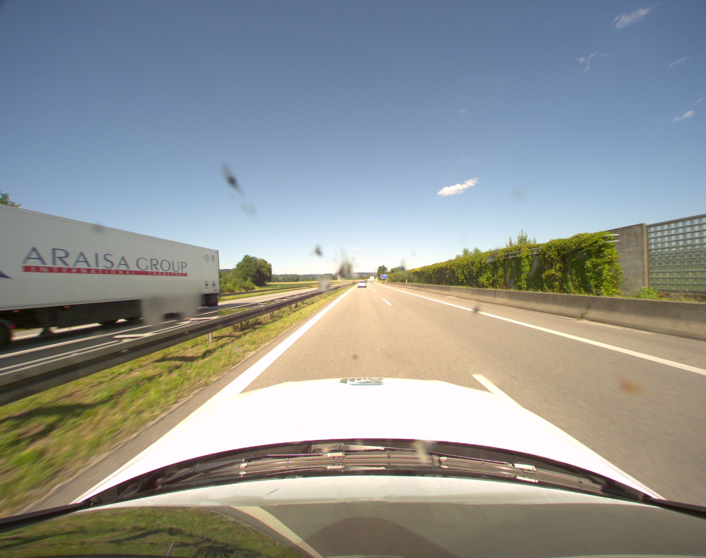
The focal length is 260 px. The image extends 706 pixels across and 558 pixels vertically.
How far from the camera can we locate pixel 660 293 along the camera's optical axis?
9.02 m

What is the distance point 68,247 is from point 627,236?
20011 millimetres

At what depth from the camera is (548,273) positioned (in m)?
13.7

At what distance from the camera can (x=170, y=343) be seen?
467cm

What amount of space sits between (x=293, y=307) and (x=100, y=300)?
765 centimetres

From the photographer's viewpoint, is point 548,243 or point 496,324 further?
point 548,243

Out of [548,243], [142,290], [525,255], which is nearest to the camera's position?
[142,290]

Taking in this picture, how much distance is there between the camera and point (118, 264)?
420 inches

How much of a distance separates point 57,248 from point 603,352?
49.9 ft

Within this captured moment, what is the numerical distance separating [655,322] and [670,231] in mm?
3817

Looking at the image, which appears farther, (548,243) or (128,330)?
(548,243)

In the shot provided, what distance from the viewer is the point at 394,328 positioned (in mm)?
8540

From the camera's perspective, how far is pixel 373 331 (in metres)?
8.03

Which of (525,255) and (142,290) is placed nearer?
(142,290)

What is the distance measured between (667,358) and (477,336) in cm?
340

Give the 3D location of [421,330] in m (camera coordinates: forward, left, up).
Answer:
(7.98, -1.92, -1.59)

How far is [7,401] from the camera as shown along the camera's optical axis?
8.15 ft

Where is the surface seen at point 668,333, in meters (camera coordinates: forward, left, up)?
(6.92, -8.13, -1.45)

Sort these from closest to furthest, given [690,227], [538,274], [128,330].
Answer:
[690,227], [128,330], [538,274]

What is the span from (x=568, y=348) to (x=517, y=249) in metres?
12.9

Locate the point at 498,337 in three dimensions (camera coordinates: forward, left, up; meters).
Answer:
(6.89, -3.66, -1.56)

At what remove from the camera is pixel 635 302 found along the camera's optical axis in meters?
7.93

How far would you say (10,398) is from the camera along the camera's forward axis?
2.53 metres
